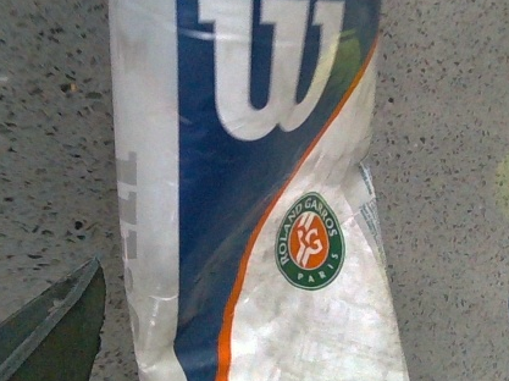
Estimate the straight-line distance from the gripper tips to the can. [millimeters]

32 mm.

